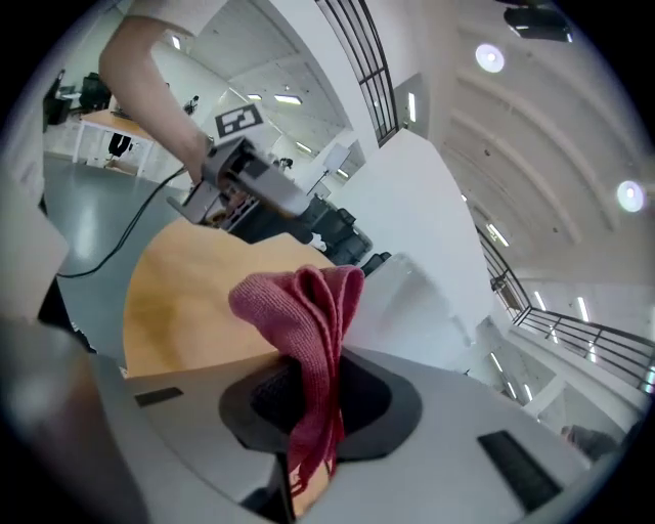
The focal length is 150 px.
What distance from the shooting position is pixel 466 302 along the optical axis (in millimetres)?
2166

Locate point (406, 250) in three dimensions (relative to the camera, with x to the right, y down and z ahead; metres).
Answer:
(1.551, -0.352, 2.690)

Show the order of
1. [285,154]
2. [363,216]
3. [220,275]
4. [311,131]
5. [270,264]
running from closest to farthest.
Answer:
[220,275]
[270,264]
[363,216]
[311,131]
[285,154]

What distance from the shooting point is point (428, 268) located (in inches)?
98.55

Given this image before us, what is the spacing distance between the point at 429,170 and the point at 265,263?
366.3 cm

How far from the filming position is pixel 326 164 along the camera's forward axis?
2143 mm

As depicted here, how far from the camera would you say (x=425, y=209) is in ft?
8.33

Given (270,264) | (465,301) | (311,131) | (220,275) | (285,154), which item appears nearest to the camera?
(220,275)

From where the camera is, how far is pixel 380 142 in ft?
10.03

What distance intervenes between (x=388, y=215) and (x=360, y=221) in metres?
0.58

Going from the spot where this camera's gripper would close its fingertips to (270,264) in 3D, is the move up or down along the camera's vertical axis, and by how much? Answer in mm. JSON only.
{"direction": "up", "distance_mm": 68}

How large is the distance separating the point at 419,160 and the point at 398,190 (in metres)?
0.88

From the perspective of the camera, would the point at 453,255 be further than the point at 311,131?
No

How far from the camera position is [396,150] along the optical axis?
2.78m

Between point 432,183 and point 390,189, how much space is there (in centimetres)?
86.2

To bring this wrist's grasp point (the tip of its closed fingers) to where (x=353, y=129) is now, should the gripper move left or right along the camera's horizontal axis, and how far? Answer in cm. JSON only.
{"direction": "right", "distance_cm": 56.3}

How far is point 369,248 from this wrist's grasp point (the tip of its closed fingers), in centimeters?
255.4

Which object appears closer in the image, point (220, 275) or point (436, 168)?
point (220, 275)

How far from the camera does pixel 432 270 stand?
97.15 inches

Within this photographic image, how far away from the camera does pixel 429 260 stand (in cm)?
250.0

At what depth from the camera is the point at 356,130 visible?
7.691 ft

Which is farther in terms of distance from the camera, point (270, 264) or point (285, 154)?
point (285, 154)

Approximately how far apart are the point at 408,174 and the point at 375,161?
0.84m

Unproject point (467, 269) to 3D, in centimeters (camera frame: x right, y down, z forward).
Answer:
(254.7, 1.1, 217.8)

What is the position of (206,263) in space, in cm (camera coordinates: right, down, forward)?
(-26.5, -1.3, 30.1)

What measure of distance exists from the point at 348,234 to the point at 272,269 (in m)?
2.12

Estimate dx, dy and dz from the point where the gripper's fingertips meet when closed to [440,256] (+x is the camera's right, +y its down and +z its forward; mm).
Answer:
(2108, -282, 2299)
